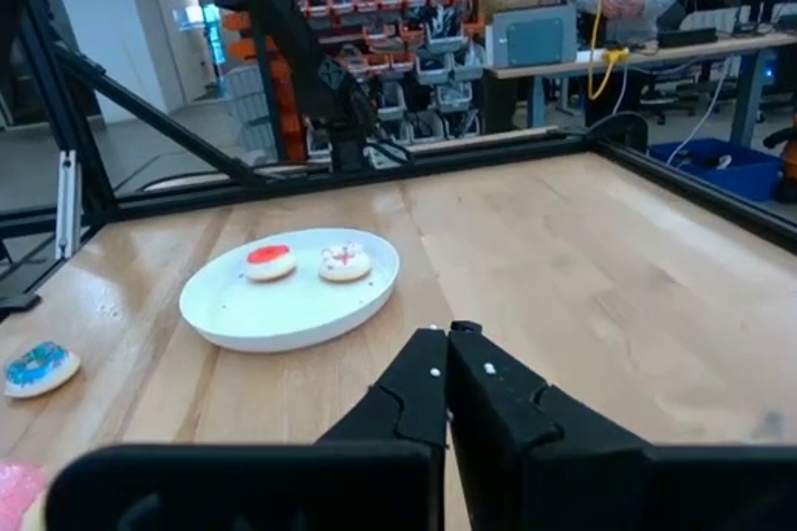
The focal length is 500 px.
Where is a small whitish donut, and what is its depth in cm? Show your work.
Location: (347, 265)
Edge pixels: (322, 262), (370, 262)
Size in pixels = 370 − 322 = 48 px
True size ≈ 4.5 cm
Depth = focal length × true size ÷ size in pixels = 500 × 4.5 ÷ 48 = 46.9 cm
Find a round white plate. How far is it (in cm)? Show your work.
Location: (280, 315)
Edge pixels: (181, 315), (399, 266)
Size in pixels = √((399 − 181)² + (315 − 266)²) = 223 px
True size ≈ 18.8 cm
Depth = focal length × true size ÷ size in pixels = 500 × 18.8 ÷ 223 = 42.2 cm
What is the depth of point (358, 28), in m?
2.25
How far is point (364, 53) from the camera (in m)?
2.27
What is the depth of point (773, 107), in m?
3.37
